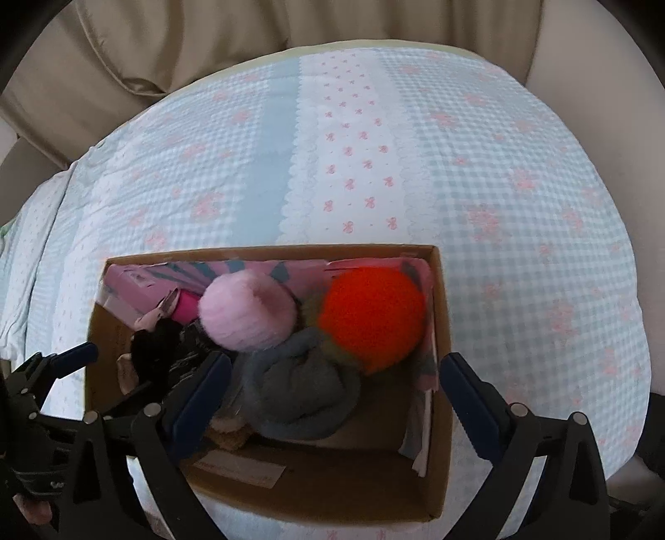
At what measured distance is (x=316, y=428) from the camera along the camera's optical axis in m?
0.16

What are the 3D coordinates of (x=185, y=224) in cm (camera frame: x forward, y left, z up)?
(30.9, 20.8, 8.1)

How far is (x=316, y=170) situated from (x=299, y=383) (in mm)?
254

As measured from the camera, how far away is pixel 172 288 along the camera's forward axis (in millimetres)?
214

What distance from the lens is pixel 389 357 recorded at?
16.3cm

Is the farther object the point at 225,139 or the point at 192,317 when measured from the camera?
the point at 225,139

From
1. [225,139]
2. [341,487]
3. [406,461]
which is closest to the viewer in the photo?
[341,487]

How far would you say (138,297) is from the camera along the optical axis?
0.724 ft

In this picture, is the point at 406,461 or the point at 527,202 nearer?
the point at 406,461

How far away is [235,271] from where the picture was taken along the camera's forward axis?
0.578 feet

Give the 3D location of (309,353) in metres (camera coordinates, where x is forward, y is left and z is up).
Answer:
(0.171, 0.017, -0.049)

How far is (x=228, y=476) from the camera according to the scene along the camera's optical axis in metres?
0.13

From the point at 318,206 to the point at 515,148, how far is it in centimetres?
32.5

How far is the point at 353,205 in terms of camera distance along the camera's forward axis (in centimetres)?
27.9

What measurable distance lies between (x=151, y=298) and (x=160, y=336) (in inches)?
2.65

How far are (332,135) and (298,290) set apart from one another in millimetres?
257

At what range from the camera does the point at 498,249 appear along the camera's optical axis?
0.24m

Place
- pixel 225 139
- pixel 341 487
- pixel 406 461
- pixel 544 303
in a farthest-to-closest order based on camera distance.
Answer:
pixel 225 139 → pixel 544 303 → pixel 406 461 → pixel 341 487

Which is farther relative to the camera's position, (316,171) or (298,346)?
(316,171)

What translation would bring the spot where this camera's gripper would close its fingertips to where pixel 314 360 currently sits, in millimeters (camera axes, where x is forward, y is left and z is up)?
(36, 14, -16)

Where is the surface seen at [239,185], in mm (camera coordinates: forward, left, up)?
(316, 130, 133)

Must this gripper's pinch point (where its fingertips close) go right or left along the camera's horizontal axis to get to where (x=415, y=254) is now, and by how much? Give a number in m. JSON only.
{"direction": "right", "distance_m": 0.049}

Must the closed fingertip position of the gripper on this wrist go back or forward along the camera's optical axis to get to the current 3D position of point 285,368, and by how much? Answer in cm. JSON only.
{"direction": "forward", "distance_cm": 3.8}

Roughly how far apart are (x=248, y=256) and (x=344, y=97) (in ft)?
1.19

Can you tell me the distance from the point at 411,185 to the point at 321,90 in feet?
0.93

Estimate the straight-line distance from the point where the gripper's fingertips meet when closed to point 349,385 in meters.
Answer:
0.05

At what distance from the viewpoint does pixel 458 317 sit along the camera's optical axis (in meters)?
0.22
